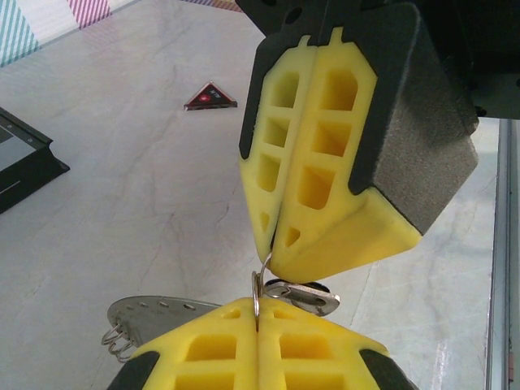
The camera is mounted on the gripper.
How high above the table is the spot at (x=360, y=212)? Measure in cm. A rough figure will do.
19cm
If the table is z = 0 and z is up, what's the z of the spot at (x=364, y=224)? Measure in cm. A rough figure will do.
19cm
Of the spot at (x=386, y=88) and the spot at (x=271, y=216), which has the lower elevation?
The spot at (x=271, y=216)
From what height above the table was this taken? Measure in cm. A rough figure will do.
25cm
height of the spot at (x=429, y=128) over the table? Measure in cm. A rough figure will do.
20cm
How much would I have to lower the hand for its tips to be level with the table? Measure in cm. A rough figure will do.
16cm
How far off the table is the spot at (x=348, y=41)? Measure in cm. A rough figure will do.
22cm
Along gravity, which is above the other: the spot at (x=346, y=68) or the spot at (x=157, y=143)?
The spot at (x=346, y=68)
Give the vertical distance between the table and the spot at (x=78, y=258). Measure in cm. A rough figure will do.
0cm
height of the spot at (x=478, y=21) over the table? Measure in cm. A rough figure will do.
22cm
